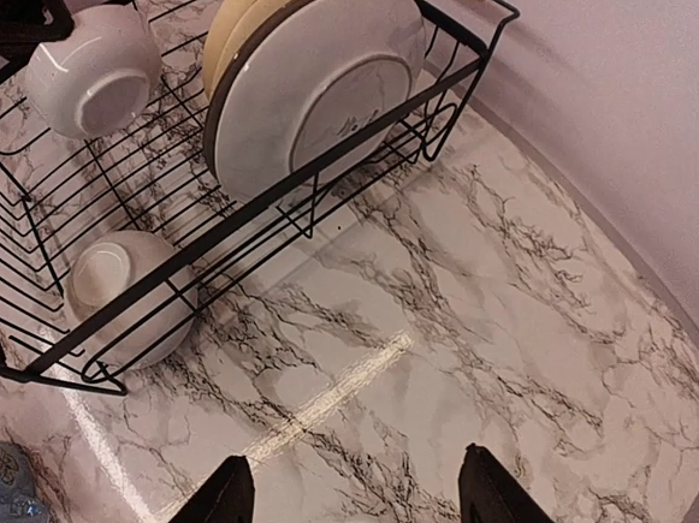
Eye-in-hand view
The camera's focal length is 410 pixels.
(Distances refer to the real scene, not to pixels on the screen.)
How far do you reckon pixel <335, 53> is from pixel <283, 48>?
0.036 m
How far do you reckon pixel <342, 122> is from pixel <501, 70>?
0.276 m
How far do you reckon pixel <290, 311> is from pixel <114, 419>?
0.188 m
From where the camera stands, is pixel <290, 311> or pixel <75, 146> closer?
pixel <290, 311>
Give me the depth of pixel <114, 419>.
0.305 m
